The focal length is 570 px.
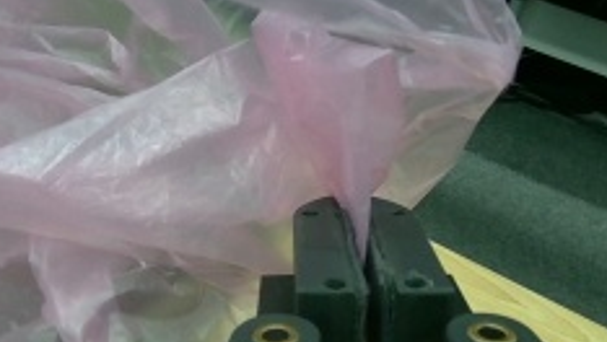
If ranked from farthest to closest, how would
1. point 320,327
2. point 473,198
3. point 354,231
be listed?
1. point 473,198
2. point 354,231
3. point 320,327

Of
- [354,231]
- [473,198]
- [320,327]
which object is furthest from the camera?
[473,198]

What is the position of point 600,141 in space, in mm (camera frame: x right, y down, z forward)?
(973, -97, 1852)

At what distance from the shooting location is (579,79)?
76.03 inches

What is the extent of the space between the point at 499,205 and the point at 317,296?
1526 mm

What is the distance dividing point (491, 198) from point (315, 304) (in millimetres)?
1541

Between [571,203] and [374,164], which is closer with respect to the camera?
[374,164]

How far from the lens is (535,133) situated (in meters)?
1.830

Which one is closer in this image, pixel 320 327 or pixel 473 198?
pixel 320 327

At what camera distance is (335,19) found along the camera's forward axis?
4.89 inches

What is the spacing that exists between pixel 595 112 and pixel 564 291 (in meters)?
0.894

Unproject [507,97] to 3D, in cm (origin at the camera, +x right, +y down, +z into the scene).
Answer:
(71.3, -25.7, 199.1)

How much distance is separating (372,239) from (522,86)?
6.851 feet

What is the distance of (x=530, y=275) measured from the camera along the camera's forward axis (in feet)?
4.342

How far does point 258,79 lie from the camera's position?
126mm

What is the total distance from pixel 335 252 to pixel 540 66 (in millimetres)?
2088

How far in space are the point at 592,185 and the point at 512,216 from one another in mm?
353

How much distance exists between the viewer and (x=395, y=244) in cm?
9.0

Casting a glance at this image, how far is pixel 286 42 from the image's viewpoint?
12.0cm

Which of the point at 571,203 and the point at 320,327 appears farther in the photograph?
the point at 571,203

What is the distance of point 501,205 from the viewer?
1.510 metres

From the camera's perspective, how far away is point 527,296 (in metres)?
0.398

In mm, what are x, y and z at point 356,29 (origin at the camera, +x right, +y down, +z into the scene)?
(11, -30, 123)
